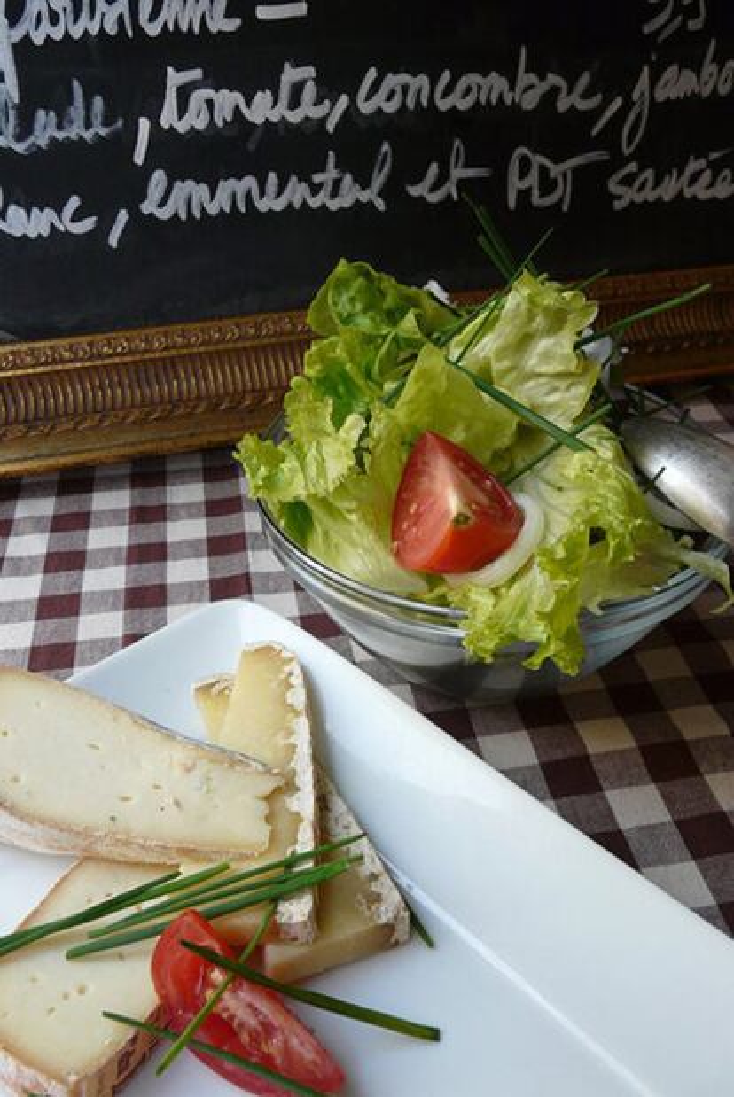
Query: What's the depth of the tomato wedge at x=451, y=511 in this frame in m? Digits only.
Result: 0.557
Query: How far does the camera sit from the glass salad bowl in m? Digits only.
Result: 0.561
Query: depth of the point at x=529, y=576
Give it in m. Digits only.
Result: 0.562
Query: Looking at this photo, what's the depth of the point at x=424, y=217 in m? Digits only.
Result: 0.775
Query: At what distance from the camera does the point at x=460, y=438 appear in m? Digits only.
Result: 0.596
Query: Range to the point at x=575, y=571 in m? Digits only.
Result: 0.552
Query: How far apart, point to point, are the glass salad bowl at x=442, y=626 and the tomato wedge at x=451, y=511 in m? Digits only.
Result: 0.037
Query: Tell me how far it is between the point at x=575, y=571 and the point at x=529, y=576. Give it in m. Digits only.
Result: 0.017
